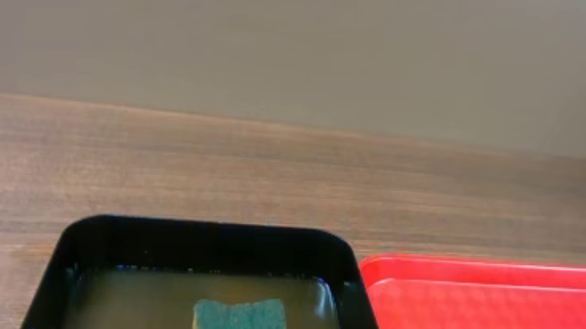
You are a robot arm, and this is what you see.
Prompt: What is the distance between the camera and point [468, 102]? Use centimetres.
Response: Estimated at 65.2 centimetres.

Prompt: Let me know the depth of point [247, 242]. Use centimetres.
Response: Roughly 36.0 centimetres.

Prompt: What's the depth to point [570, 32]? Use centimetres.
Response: About 62.2 centimetres.

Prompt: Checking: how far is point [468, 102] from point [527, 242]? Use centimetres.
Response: 23.0 centimetres

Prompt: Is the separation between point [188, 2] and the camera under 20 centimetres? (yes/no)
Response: No.

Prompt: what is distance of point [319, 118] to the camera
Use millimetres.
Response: Roughly 639 millimetres.

